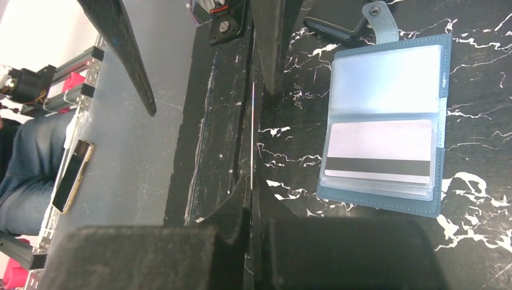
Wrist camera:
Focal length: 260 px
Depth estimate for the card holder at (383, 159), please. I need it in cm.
approximately 22.7 centimetres
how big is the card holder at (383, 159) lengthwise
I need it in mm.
approximately 155 millimetres
